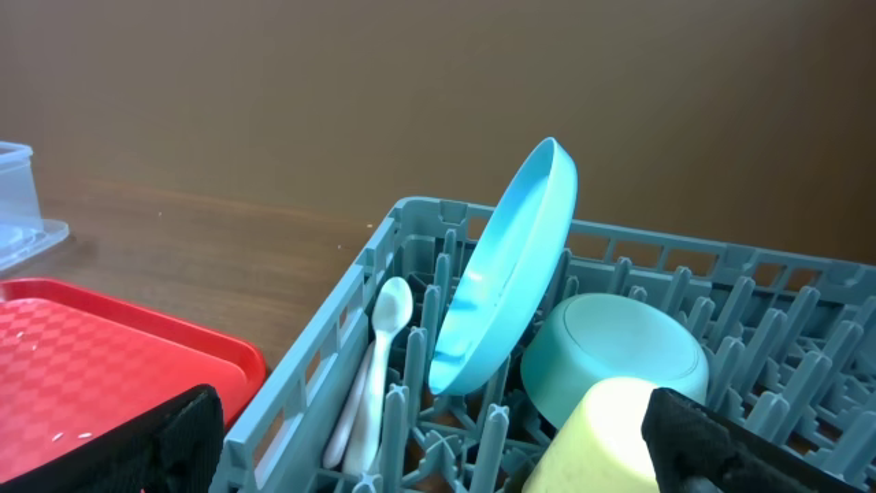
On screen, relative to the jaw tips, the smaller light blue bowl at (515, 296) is higher.
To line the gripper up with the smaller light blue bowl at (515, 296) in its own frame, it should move 40 millimetres right and 45 millimetres down.
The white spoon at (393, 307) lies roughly 267 millimetres from the fingertips.
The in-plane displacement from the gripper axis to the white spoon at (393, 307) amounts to 34 millimetres left and 124 millimetres down.
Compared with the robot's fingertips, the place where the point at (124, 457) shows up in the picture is lower.
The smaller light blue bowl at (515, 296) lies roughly 135 millimetres from the fingertips.
